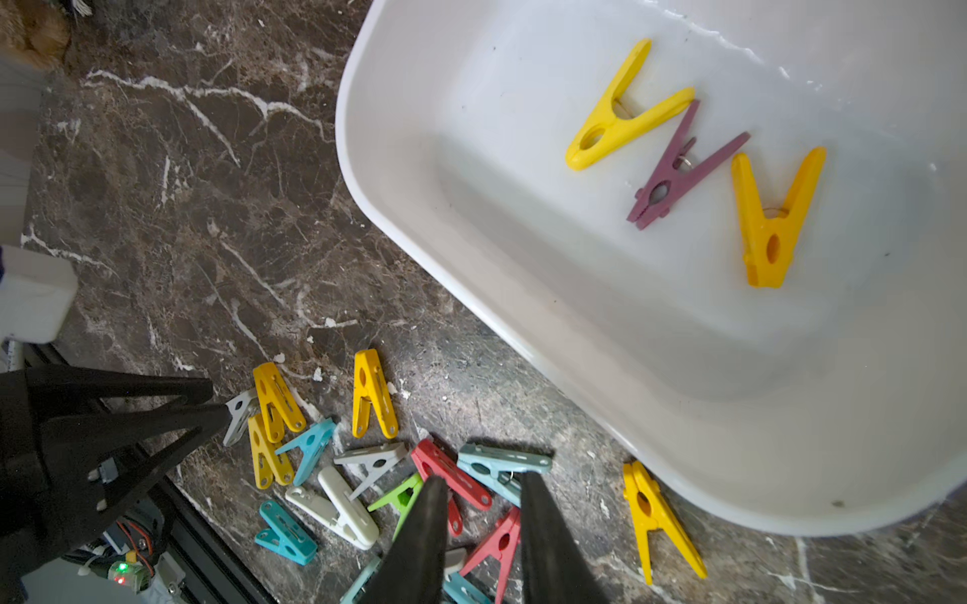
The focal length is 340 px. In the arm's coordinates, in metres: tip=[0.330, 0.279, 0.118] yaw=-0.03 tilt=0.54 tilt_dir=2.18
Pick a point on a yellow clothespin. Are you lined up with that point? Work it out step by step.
Yellow clothespin: pixel (770, 237)
Where the gripper would land: (546, 388)
Gap right in the picture ≈ 0.097 m
Gap up in the picture ≈ 0.075 m
Picture right, in the arm's axes = (cos(yaw), sin(yaw)) = (cos(-0.03), sin(-0.03)) = (1.000, -0.030)
Picture up, in the arm's axes = (-sin(yaw), cos(yaw)) = (0.030, 1.000)
Move = gap right * picture right + gap up * picture up = 0.097 * (1.000, -0.030) + 0.075 * (0.030, 1.000) = (0.099, 0.072) m
Goal = tip + move = (0.330, 0.279) + (0.099, 0.072) = (0.429, 0.351) m
Length of the move = sqrt(0.099^2 + 0.072^2) = 0.122 m
Lined up (within 0.02 m)? 0.122 >= 0.02, so no
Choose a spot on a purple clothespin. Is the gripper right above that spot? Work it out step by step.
Purple clothespin: pixel (676, 181)
Where the gripper would land: (546, 388)
Gap right in the picture ≈ 0.060 m
Gap up in the picture ≈ 0.099 m
Picture right, in the arm's axes = (cos(yaw), sin(yaw)) = (cos(-0.03), sin(-0.03)) = (1.000, -0.030)
Picture up, in the arm's axes = (-sin(yaw), cos(yaw)) = (0.030, 1.000)
Move = gap right * picture right + gap up * picture up = 0.060 * (1.000, -0.030) + 0.099 * (0.030, 1.000) = (0.063, 0.097) m
Goal = tip + move = (0.330, 0.279) + (0.063, 0.097) = (0.393, 0.376) m
Length of the move = sqrt(0.063^2 + 0.097^2) = 0.116 m
Lined up (within 0.02 m)? 0.116 >= 0.02, so no
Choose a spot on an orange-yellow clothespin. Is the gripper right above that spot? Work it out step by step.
Orange-yellow clothespin: pixel (606, 133)
Where the gripper would land: (546, 388)
Gap right in the picture ≈ 0.029 m
Gap up in the picture ≈ 0.121 m
Picture right, in the arm's axes = (cos(yaw), sin(yaw)) = (cos(-0.03), sin(-0.03)) = (1.000, -0.030)
Picture up, in the arm's axes = (-sin(yaw), cos(yaw)) = (0.030, 1.000)
Move = gap right * picture right + gap up * picture up = 0.029 * (1.000, -0.030) + 0.121 * (0.030, 1.000) = (0.033, 0.120) m
Goal = tip + move = (0.330, 0.279) + (0.033, 0.120) = (0.363, 0.399) m
Length of the move = sqrt(0.033^2 + 0.120^2) = 0.124 m
Lined up (within 0.02 m)? 0.124 >= 0.02, so no
